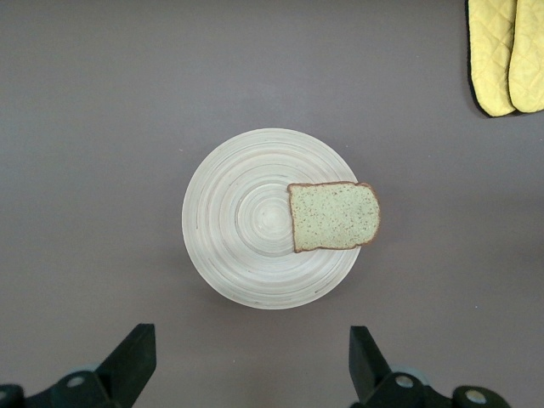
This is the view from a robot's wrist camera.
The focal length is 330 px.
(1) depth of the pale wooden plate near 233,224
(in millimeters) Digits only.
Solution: 560
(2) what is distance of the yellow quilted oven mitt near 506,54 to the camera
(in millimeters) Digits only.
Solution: 539
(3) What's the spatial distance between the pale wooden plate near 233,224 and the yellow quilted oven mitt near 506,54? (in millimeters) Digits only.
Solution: 533
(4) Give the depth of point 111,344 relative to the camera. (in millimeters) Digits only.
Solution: 585
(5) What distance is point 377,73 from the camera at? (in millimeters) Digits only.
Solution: 553
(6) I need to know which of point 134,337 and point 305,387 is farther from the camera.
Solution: point 305,387
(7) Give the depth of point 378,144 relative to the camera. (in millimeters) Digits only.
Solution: 567
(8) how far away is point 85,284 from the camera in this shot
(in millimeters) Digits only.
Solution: 571
